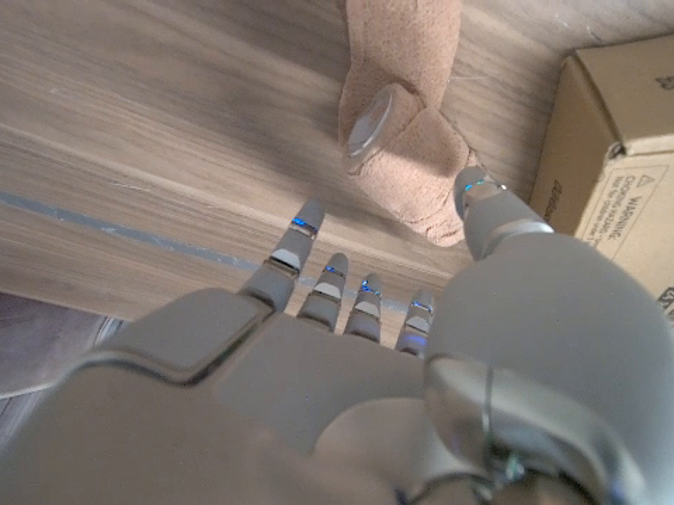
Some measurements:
Depth estimate for the roll located at column 396, row 177, please. (Unit: cm) Use a full sentence.
In this image, the depth of the roll located at column 396, row 177 is roughly 13.7 centimetres.
What's the camera depth reading for the cardboard package located at column 671, row 155 in cm? Use a full sentence.
In this image, the depth of the cardboard package located at column 671, row 155 is roughly 9.1 centimetres.
In this picture, how far from the camera is pixel column 128, row 18 in cm? Use a full sentence.
The depth of pixel column 128, row 18 is 17.5 centimetres.
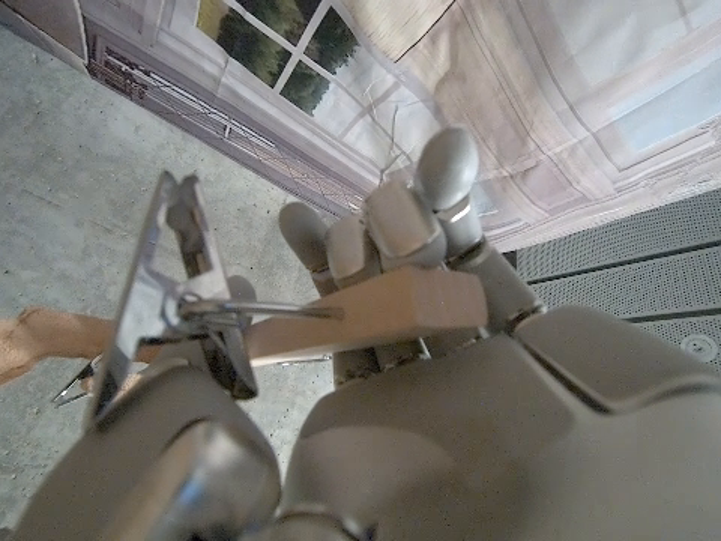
Depth estimate for pixel column 526, row 129, please. (Unit: cm) Use a full sentence.
In this image, the depth of pixel column 526, row 129 is roughly 41.4 centimetres.
What's the camera depth reading for pixel column 550, row 111 in cm? Use a full sentence.
In this image, the depth of pixel column 550, row 111 is roughly 38.2 centimetres.
In this picture, how far from the camera is pixel column 649, row 227 in cm? Use a full sentence.
The depth of pixel column 649, row 227 is 111.8 centimetres.
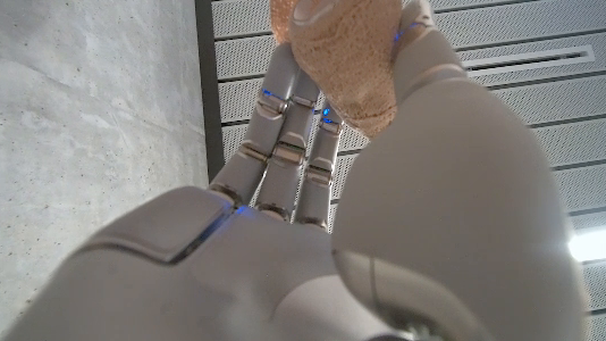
Depth estimate for pixel column 597, row 21, please. (Unit: cm) Use a full sentence.
In this image, the depth of pixel column 597, row 21 is roughly 109.9 centimetres.
What's the camera depth reading for pixel column 476, row 71 in cm? Use a full sentence.
In this image, the depth of pixel column 476, row 71 is roughly 113.3 centimetres.
In this picture, how far from the camera is pixel column 226, row 108 in cm? Use a full sentence.
The depth of pixel column 226, row 108 is 123.1 centimetres.
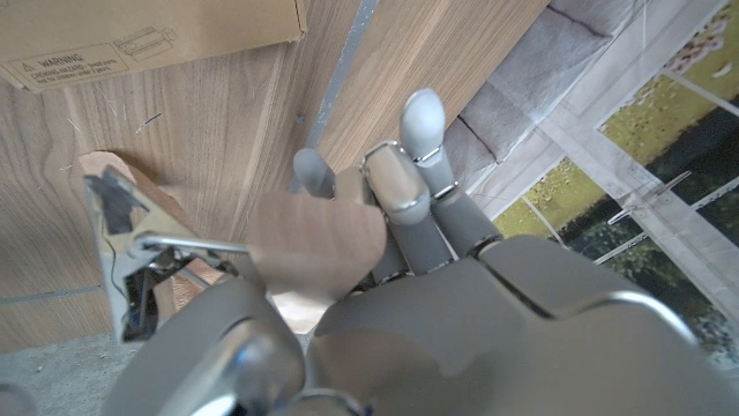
Depth estimate for the cardboard package located at column 150, row 35, please. (Unit: cm) Use a full sentence.
In this image, the depth of the cardboard package located at column 150, row 35 is roughly 17.9 centimetres.
What's the camera depth reading for pixel column 217, row 222 in cm? Use a full sentence.
In this image, the depth of pixel column 217, row 222 is roughly 45.8 centimetres.
In this picture, how far from the camera is pixel column 290, row 34 in cm? Use a full sentence.
The depth of pixel column 290, row 34 is 21.3 centimetres.
